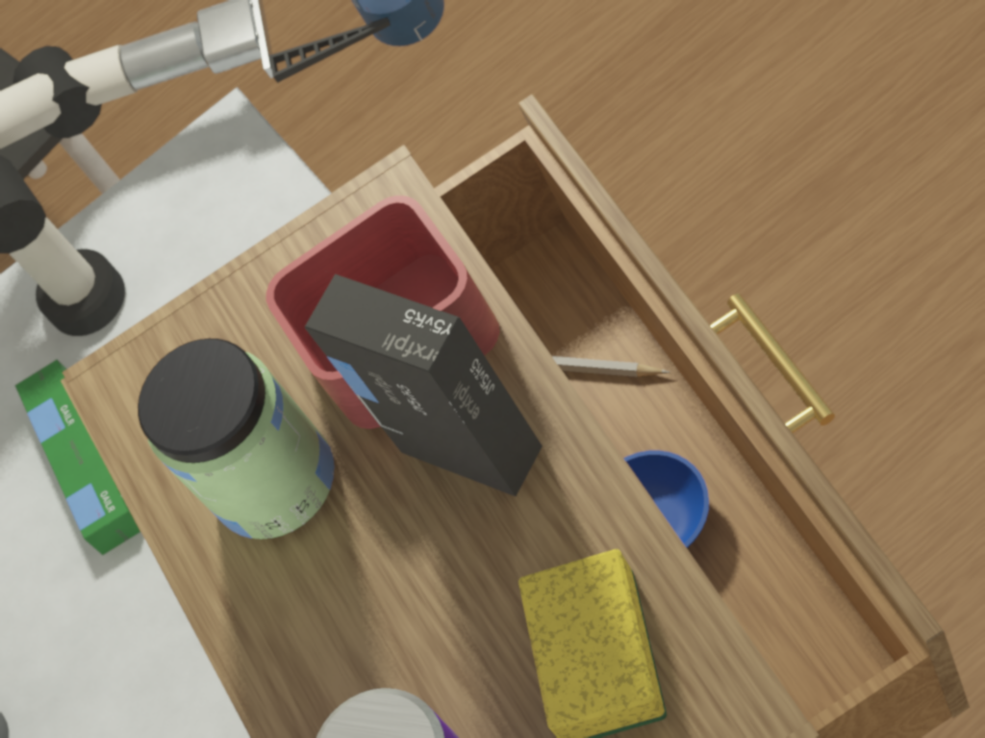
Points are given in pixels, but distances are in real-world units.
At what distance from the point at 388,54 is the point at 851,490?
3.137 ft

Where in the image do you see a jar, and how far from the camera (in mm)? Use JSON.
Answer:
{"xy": [235, 438], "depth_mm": 1269}

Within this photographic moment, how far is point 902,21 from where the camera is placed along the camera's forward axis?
290.2cm

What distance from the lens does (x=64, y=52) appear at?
205.2cm

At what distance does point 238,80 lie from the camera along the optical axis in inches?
125.47

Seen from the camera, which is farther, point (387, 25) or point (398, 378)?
point (387, 25)

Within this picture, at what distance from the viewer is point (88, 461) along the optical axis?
1.93m

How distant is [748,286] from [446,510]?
1499 millimetres

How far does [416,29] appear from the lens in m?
2.00

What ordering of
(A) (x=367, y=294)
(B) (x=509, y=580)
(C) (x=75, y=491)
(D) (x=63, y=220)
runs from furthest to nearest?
1. (D) (x=63, y=220)
2. (C) (x=75, y=491)
3. (B) (x=509, y=580)
4. (A) (x=367, y=294)

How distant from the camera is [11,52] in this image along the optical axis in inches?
131.56

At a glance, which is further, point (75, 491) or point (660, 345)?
point (75, 491)

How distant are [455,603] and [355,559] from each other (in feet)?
0.24

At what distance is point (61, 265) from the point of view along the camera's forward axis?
1.98 metres

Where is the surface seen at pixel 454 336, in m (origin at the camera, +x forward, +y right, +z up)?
(1.206, -0.020, 0.017)

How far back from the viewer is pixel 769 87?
2.92 metres

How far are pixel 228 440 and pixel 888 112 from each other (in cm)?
174.7

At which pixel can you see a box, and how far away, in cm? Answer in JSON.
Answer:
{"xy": [425, 383], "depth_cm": 121.5}

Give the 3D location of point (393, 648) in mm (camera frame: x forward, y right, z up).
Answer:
(1312, -58, -164)
